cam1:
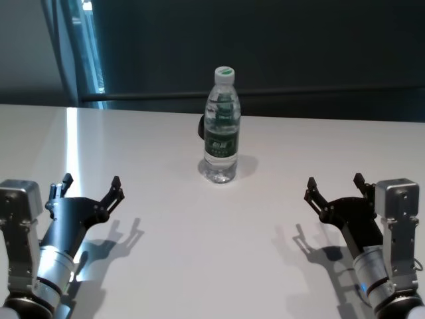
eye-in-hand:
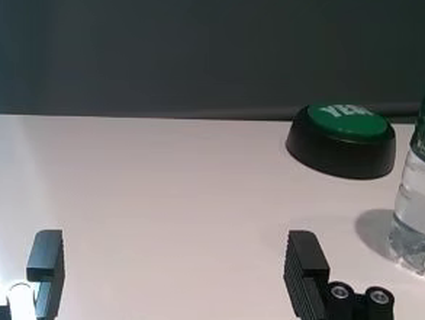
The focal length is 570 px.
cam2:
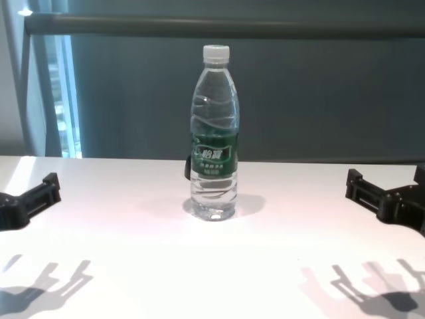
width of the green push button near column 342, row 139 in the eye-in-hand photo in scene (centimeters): 8.4
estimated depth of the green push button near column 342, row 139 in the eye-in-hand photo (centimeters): 44.1
